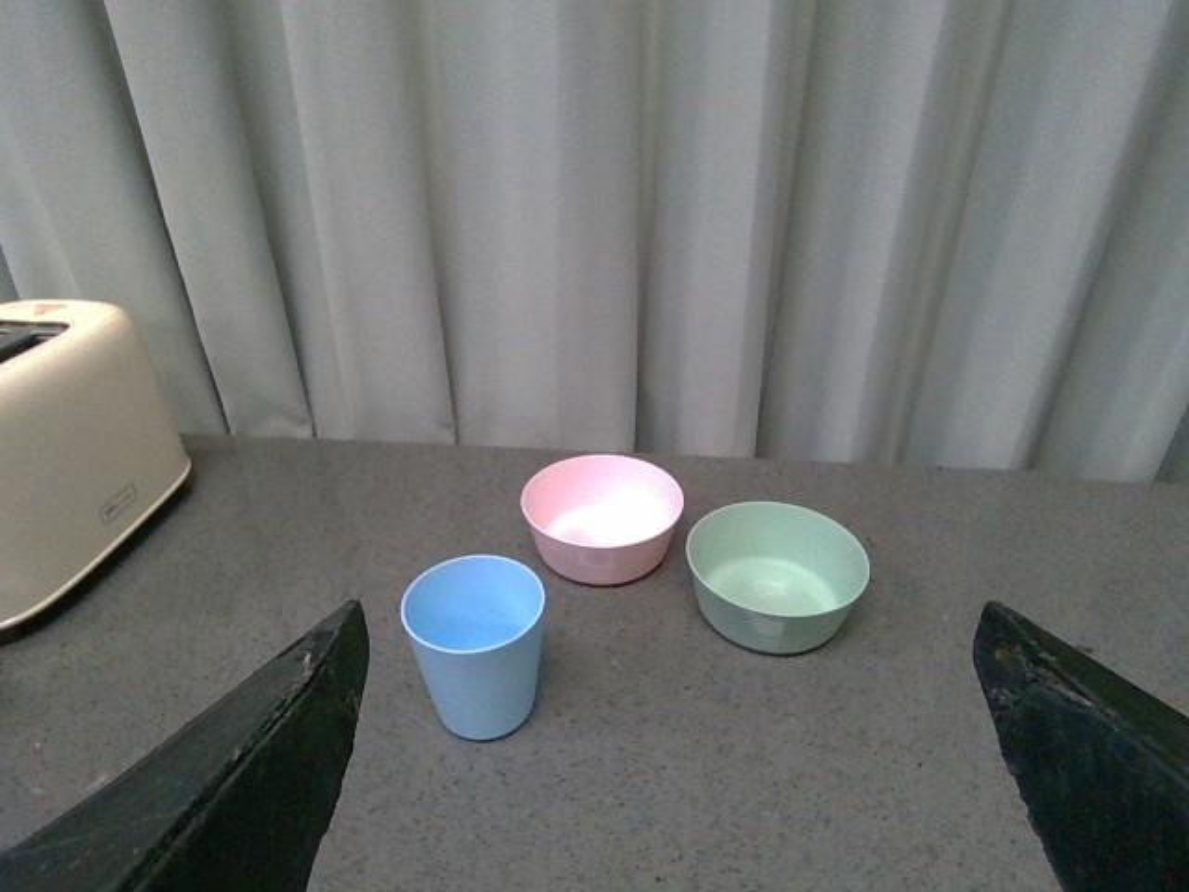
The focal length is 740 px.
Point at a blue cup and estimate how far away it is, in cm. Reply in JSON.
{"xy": [472, 612], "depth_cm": 43.3}
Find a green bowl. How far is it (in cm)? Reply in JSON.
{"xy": [783, 575], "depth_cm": 53.4}
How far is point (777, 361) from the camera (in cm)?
68.2
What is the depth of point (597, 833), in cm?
36.9
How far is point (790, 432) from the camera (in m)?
0.715
